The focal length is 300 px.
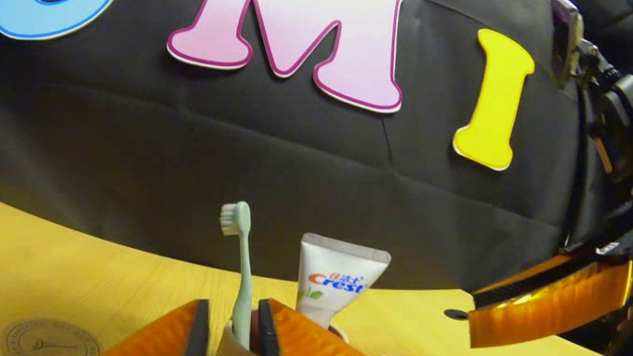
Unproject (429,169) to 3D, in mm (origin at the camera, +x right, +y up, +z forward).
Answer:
(196, 14, 485)

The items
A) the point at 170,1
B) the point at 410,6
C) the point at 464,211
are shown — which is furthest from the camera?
the point at 464,211

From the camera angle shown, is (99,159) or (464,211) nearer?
(99,159)

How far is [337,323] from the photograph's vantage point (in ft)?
1.195

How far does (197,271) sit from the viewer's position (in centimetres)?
40.8

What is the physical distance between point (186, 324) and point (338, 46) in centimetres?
42.9

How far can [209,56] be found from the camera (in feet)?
1.164

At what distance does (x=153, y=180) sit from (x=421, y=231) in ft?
1.501

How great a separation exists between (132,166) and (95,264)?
6.84 inches

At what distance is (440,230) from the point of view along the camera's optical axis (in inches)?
20.50

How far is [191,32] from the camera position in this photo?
33.9 centimetres

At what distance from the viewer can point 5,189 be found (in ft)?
1.029

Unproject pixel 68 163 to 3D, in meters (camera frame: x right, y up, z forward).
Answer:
(-0.378, 0.024, 0.342)

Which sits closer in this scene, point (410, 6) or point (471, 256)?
point (410, 6)

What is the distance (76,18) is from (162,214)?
384 mm

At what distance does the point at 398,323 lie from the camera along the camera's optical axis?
15.41 inches

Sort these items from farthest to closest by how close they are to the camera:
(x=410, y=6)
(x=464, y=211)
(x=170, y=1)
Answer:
(x=464, y=211), (x=410, y=6), (x=170, y=1)

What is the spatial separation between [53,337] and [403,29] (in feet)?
2.126

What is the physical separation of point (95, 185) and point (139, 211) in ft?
0.288

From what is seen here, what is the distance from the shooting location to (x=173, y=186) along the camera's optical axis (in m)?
0.394

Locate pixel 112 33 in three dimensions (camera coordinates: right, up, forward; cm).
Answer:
(-27.9, 24.2, 30.5)

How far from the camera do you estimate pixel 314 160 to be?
0.433 meters

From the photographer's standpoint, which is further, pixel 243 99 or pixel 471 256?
pixel 471 256
